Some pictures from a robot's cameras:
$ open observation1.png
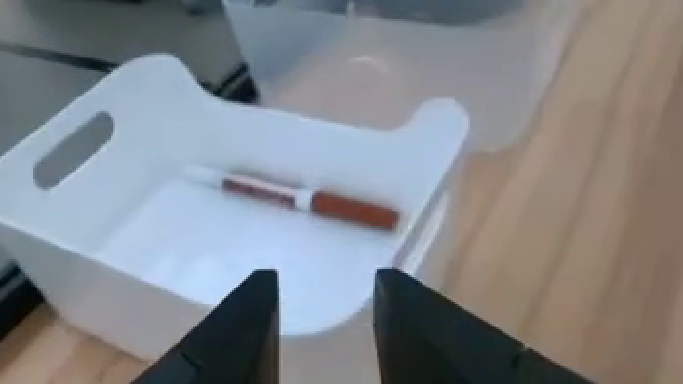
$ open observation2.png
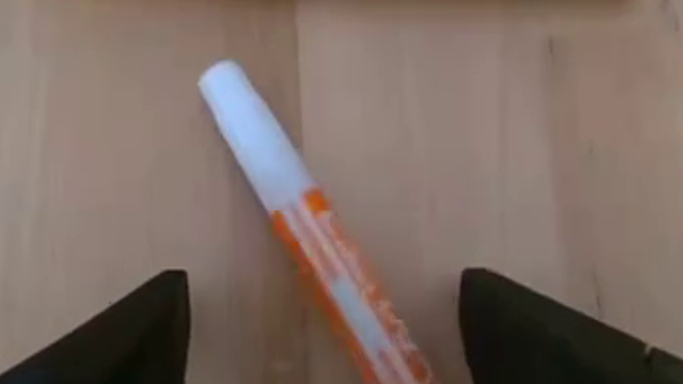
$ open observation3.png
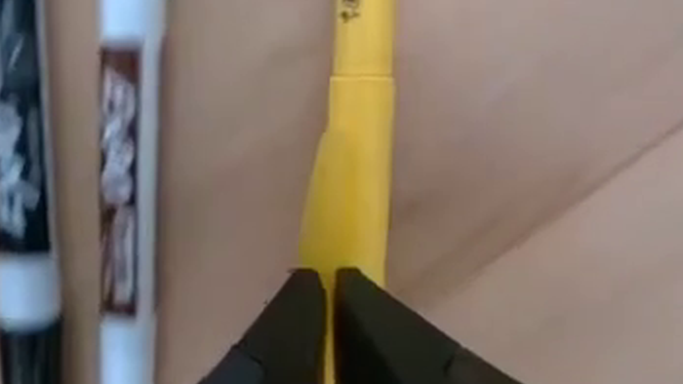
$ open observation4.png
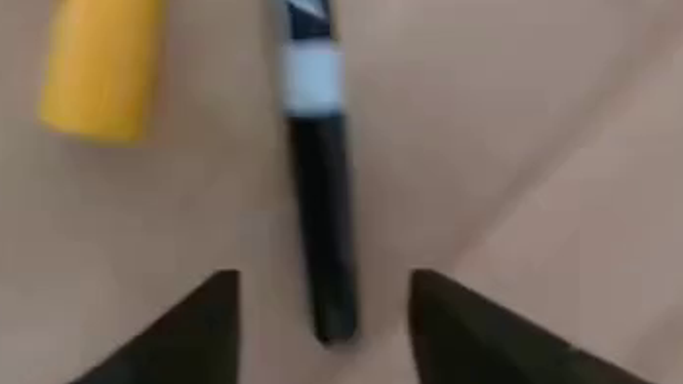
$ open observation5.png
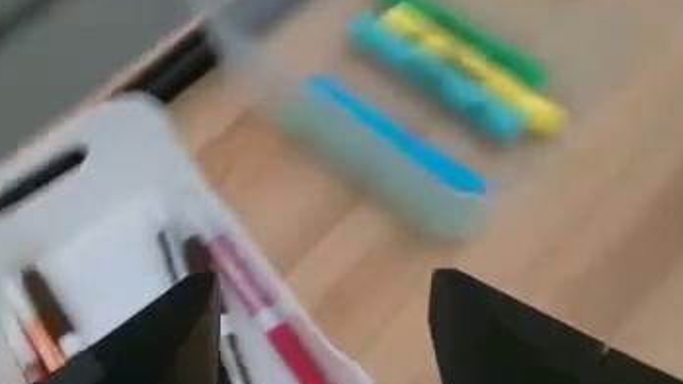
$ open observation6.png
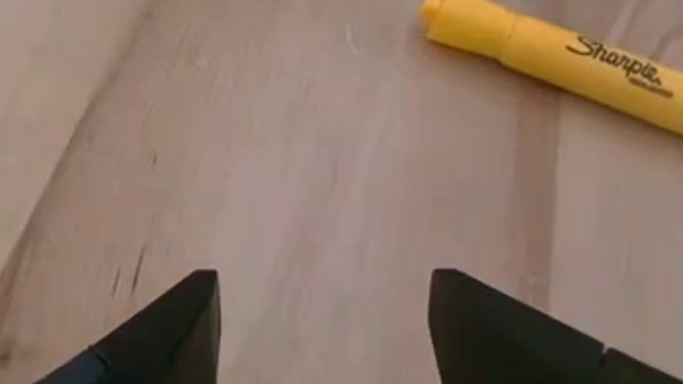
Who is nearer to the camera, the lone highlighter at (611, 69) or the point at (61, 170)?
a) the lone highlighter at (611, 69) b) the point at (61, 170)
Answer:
b
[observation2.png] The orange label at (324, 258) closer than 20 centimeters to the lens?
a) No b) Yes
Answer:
b
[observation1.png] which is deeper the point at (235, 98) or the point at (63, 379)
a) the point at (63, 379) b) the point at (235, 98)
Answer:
b
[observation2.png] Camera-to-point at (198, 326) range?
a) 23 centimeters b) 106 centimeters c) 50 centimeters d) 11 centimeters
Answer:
d
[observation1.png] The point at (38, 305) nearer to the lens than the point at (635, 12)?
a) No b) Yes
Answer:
b
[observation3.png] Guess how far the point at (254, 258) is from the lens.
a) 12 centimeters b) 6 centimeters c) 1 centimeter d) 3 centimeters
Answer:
a
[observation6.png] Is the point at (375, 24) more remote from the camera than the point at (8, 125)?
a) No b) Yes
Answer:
b
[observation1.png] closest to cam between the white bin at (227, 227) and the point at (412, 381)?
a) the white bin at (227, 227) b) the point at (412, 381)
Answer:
b
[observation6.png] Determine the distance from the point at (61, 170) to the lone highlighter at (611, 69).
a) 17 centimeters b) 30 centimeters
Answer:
a
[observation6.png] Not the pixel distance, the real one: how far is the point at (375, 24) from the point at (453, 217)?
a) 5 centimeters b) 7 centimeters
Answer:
b
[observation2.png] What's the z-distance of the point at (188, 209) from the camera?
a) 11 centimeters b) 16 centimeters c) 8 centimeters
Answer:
a
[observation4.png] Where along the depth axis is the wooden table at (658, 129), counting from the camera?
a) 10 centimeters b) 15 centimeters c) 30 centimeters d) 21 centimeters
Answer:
b
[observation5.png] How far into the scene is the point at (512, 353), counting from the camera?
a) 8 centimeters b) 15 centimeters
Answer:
a
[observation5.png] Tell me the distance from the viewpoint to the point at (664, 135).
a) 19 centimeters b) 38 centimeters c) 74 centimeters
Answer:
b
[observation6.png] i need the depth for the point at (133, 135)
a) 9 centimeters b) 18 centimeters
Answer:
b
